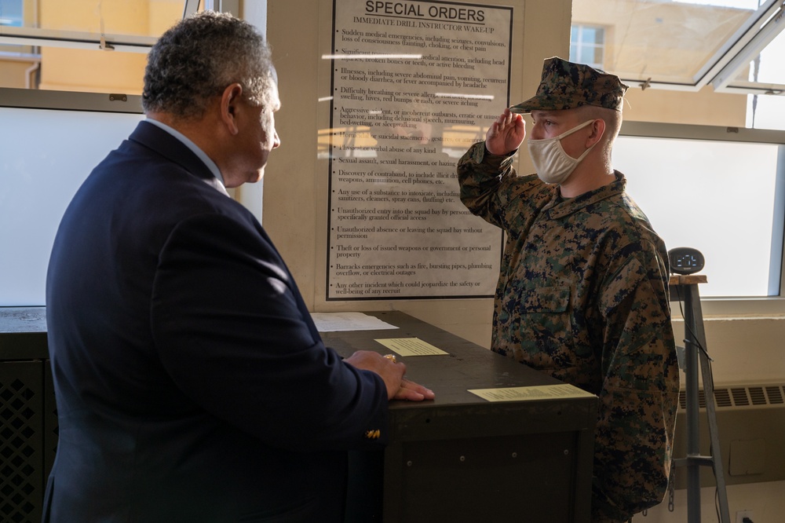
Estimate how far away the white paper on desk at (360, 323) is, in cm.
213.5
